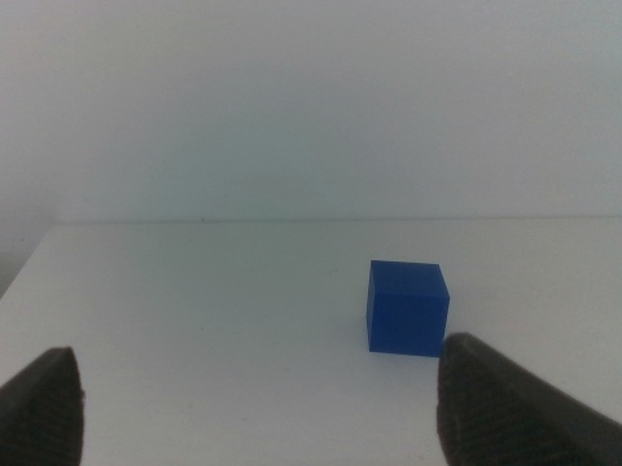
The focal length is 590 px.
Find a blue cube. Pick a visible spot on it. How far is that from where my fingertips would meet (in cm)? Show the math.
Where the fingertips would meet: at (265, 386), depth ≈ 11.9 cm
Blue cube: at (408, 298), depth ≈ 40.6 cm
Forward = object depth - fingertip depth = 40.6 - 11.9 = 28.7 cm
Right of the fingertips ≈ 10.9 cm
Down from the fingertips ≈ 1.4 cm
Total distance = sqrt(forward^2 + right^2 + down^2) = sqrt(28.7^2 + 10.9^2 + 1.4^2) = 30.7 cm
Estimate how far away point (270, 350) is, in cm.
43.8
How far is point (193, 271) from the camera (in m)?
0.55
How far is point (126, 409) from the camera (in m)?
0.38
